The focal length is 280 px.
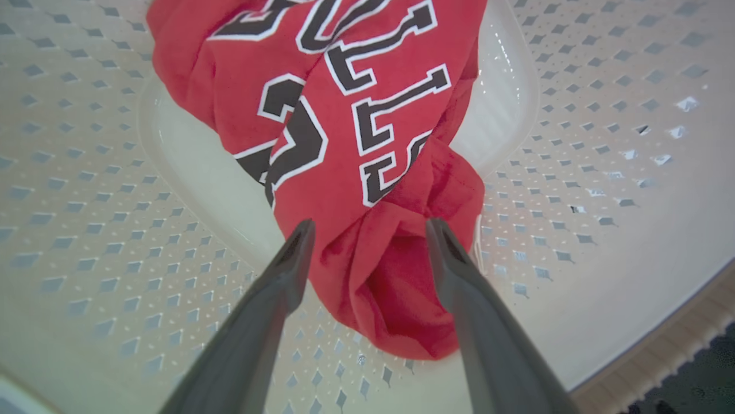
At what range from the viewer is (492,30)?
20.5 centimetres

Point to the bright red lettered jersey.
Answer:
[344, 144]
